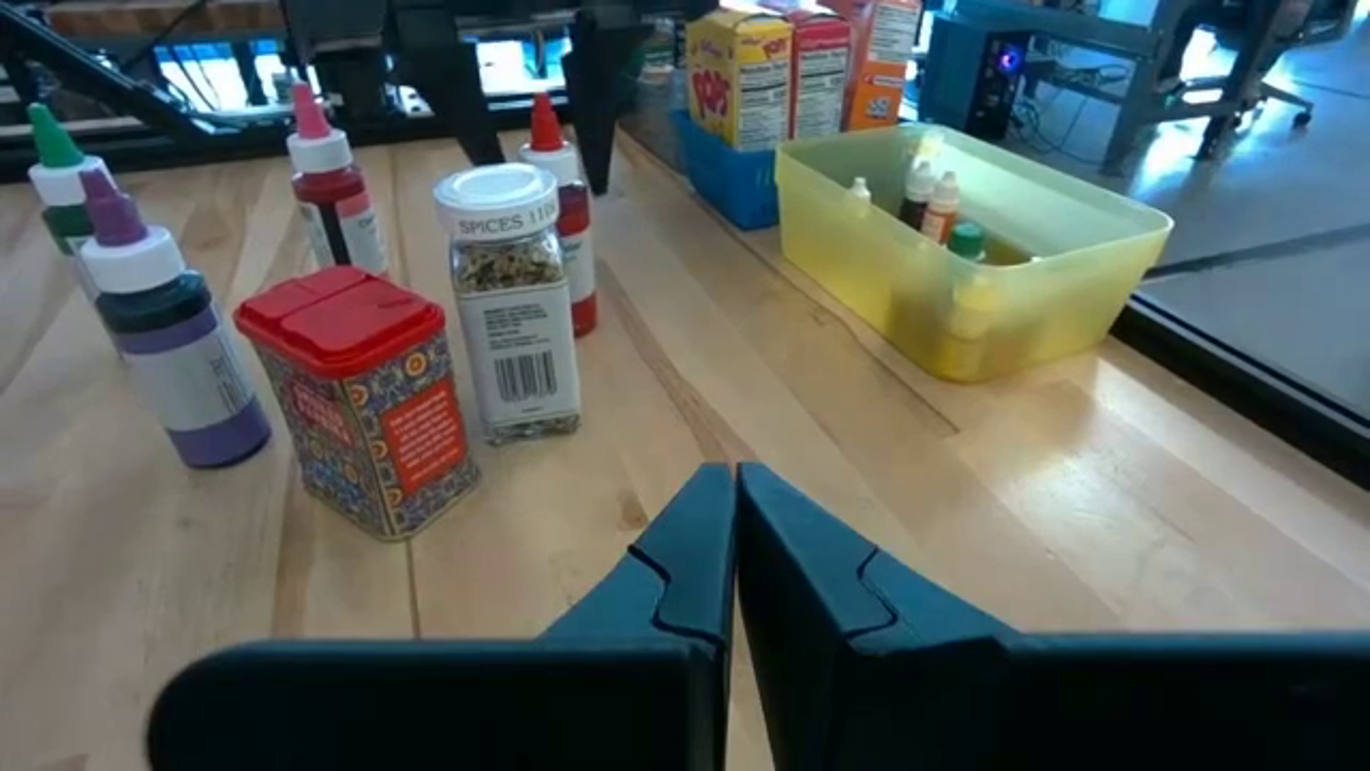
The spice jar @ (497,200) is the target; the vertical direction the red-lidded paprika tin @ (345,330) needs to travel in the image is up.
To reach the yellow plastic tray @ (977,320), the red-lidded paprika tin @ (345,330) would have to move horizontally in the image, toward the right.
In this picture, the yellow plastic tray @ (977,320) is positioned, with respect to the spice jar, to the right.
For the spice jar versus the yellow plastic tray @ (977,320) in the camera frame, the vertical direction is up.
